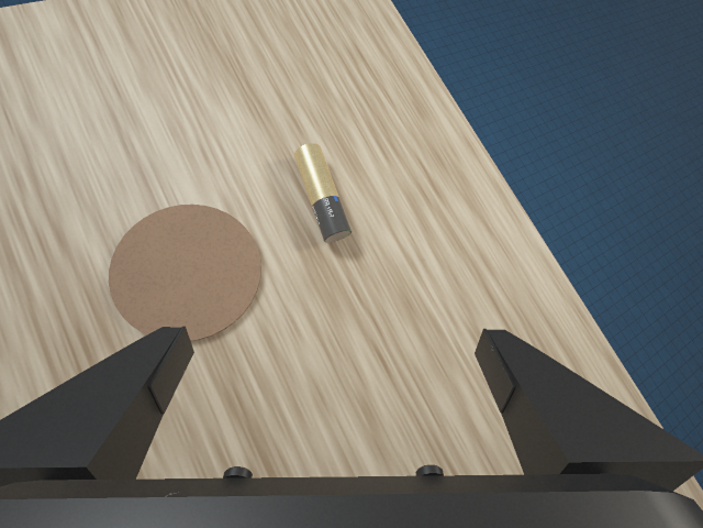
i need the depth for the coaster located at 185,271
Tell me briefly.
21.0 cm from the camera.
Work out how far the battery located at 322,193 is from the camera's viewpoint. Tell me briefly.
Depth: 22.4 cm.
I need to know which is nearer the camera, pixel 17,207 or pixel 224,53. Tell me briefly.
Should be pixel 17,207.
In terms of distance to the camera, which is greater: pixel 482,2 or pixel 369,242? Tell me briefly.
Pixel 482,2, I'd say.
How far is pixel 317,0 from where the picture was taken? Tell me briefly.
Roughly 29.4 cm from the viewpoint.
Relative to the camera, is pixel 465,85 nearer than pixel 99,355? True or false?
False.
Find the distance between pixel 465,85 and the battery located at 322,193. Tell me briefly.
Somewhere around 114.1 cm.
